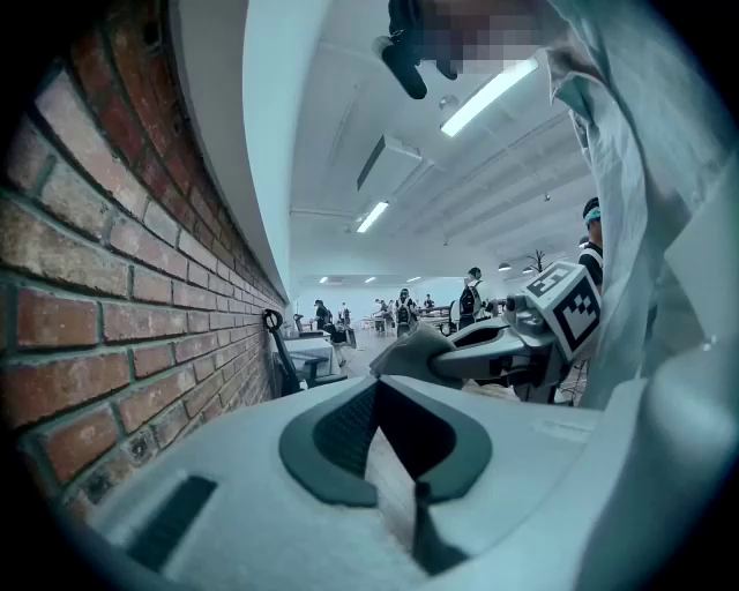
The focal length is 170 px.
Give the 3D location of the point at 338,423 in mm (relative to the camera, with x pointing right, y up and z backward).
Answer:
(-16, -60, -70)

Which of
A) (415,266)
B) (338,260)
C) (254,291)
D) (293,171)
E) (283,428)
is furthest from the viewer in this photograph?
(415,266)

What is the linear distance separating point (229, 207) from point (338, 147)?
86.39 inches

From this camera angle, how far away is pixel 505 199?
322.3cm

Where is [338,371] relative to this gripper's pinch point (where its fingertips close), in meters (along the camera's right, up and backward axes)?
(-0.386, -0.793, -1.684)

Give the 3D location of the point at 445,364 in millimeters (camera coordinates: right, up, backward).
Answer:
(79, -78, -178)

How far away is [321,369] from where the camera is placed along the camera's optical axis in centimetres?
172.1

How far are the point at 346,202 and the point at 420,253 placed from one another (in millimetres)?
2740

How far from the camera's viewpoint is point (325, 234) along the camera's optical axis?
404.8 centimetres

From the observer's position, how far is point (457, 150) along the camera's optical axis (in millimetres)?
2077

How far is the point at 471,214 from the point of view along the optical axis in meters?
3.824

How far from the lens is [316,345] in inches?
74.82

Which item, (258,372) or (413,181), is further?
(413,181)

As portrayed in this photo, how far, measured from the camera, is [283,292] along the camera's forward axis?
2285mm

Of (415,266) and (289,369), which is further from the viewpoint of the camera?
(415,266)

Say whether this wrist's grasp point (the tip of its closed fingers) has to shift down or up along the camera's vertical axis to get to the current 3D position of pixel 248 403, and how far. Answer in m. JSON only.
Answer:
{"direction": "down", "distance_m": 0.446}

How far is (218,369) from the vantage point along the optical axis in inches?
16.42

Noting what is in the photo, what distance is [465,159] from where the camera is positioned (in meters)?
2.251

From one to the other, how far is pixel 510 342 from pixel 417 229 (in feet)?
15.941

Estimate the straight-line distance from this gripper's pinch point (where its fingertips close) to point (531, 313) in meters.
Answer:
0.172

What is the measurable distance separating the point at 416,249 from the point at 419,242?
0.840 ft

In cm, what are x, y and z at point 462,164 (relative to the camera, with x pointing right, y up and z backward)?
(150.2, 219.3, -236.0)

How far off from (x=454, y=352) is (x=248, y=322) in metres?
1.030

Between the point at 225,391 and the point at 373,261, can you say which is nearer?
the point at 225,391

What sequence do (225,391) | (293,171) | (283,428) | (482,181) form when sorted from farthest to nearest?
1. (482,181)
2. (293,171)
3. (225,391)
4. (283,428)

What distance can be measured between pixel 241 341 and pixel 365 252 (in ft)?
13.509

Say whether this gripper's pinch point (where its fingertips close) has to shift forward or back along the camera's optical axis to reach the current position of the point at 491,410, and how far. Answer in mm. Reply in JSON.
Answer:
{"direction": "back", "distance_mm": 48}
